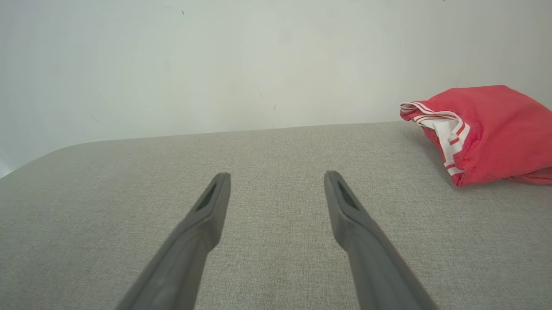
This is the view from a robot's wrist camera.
[request] depth of pixel (446,229)
[centimetres] Just the number.
[reply] 20.2
[request] I'd like to know the distance between pixel (37,251) and pixel (398,179). [centimetres] Just the number.
[reply] 41.7
[request] How far is pixel (362,9) from where the picture was taken? [centimetres] Just the number.
[reply] 51.4
[request] What's the depth of pixel (298,24) in this frame? [centimetres] Just the number.
[reply] 54.8
[request] At what distance from the camera does pixel (511,52) appear? [centimetres] Just the number.
[reply] 48.8
[request] Of pixel (499,30) and pixel (37,251), which one is farther from the camera?
[reply] pixel (499,30)
